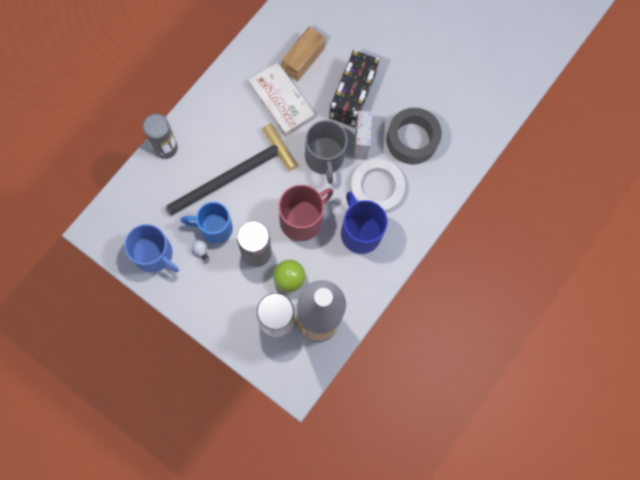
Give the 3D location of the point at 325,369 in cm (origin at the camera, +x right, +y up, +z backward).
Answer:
(1.1, -26.5, -158.1)

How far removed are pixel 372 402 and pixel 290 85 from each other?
105.7 centimetres

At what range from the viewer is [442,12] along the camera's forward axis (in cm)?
178.3

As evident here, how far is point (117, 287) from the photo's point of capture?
237.2cm

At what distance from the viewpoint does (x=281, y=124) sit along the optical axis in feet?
5.494

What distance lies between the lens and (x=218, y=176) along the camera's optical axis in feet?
5.405

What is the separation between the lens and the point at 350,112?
5.369ft

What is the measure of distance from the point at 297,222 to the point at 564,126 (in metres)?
1.287

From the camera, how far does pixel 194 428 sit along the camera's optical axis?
2.281 meters

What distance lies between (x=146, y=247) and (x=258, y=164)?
295 mm

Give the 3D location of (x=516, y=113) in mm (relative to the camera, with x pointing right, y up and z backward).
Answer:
(440, 283, -1730)

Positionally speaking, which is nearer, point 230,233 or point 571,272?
point 230,233

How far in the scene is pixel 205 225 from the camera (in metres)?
1.640

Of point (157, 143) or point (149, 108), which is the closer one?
point (157, 143)

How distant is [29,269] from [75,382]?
1.246ft

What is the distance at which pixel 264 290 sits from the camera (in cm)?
161.6

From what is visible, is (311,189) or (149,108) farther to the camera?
(149,108)

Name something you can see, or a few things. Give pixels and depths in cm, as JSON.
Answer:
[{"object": "mug", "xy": [149, 248], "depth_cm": 162.4}]
